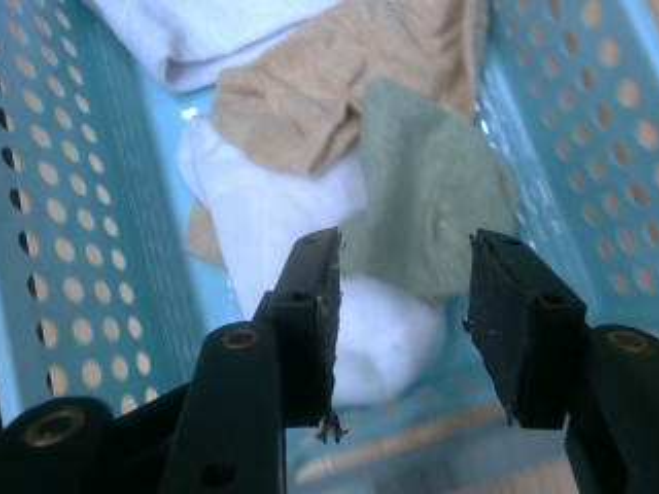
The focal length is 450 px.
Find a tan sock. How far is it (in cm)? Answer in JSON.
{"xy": [287, 101], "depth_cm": 20.0}
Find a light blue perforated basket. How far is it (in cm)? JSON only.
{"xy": [103, 303], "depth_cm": 16.9}
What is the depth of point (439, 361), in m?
0.194
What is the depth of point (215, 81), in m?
0.217
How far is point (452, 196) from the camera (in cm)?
17.2
